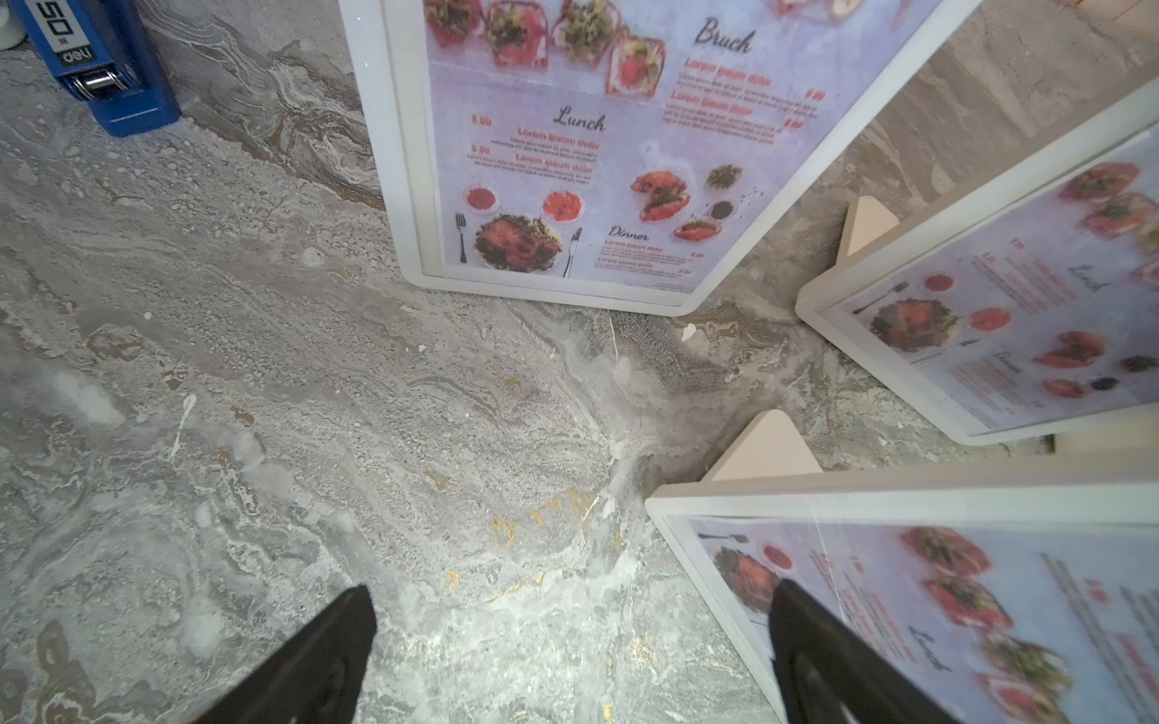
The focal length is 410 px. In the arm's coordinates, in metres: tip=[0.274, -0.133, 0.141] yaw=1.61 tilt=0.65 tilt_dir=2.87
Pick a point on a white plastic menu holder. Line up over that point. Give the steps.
White plastic menu holder: at (597, 142)
Going straight down, the gripper lands at: (515, 505)
Gap right in the image ≈ 0.016 m
Gap up in the image ≈ 0.130 m
Image right, in the arm's axes = (cos(yaw), sin(yaw)) = (cos(1.61), sin(1.61)) = (-0.039, 0.999)
Image up, in the arm's axes = (-sin(yaw), cos(yaw)) = (-0.999, -0.039)
Move = gap right · image right + gap up · image up = 0.016 · (-0.039, 0.999) + 0.130 · (-0.999, -0.039) = (-0.130, 0.011) m
Target = tip + move = (0.274, -0.133) + (-0.130, 0.011) = (0.144, -0.122) m
Length of the move = √((-0.130)² + 0.011²) = 0.130 m
Already lined up (within 0.02 m)? 0.130 ≥ 0.02, so no
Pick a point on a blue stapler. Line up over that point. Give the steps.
Blue stapler: at (90, 38)
Going straight down, the gripper lands at: (515, 505)
Gap right in the image ≈ -0.182 m
Gap up in the image ≈ 0.189 m
Image right, in the arm's axes = (cos(yaw), sin(yaw)) = (cos(1.61), sin(1.61)) = (-0.039, 0.999)
Image up, in the arm's axes = (-sin(yaw), cos(yaw)) = (-0.999, -0.039)
Move = gap right · image right + gap up · image up = -0.182 · (-0.039, 0.999) + 0.189 · (-0.999, -0.039) = (-0.182, -0.189) m
Target = tip + move = (0.274, -0.133) + (-0.182, -0.189) = (0.092, -0.322) m
Length of the move = √((-0.182)² + (-0.189)²) = 0.262 m
Already lined up (within 0.02 m)? 0.262 ≥ 0.02, so no
